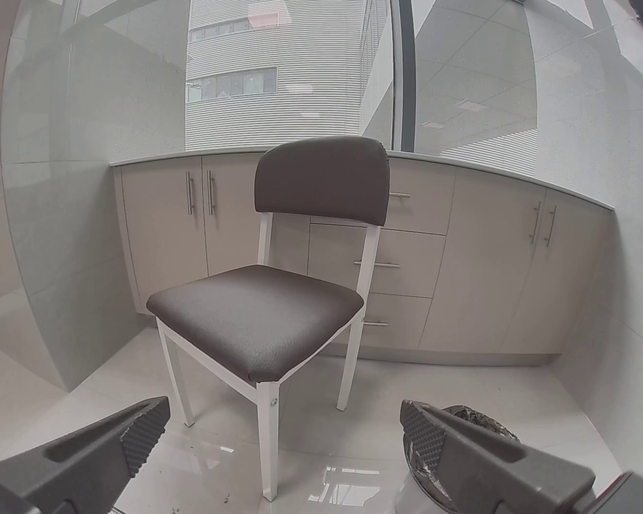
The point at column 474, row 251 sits 31.6 in from the camera.
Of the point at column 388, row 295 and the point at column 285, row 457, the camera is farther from the point at column 388, row 295.
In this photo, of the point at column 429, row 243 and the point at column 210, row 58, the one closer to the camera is the point at column 429, row 243.
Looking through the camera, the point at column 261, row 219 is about 29.7 in away.
